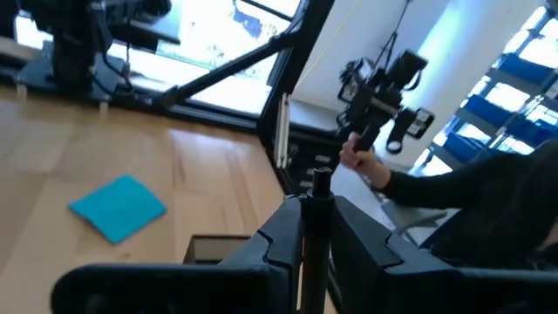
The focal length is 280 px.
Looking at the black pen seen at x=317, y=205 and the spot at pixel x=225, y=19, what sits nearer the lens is the black pen seen at x=317, y=205.
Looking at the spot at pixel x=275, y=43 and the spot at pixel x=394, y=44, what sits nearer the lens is the spot at pixel x=275, y=43.
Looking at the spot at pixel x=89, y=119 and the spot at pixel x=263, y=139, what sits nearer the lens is the spot at pixel x=89, y=119.
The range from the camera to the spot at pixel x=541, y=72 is 8.9 feet.
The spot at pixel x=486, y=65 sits 8.8 feet from the camera.
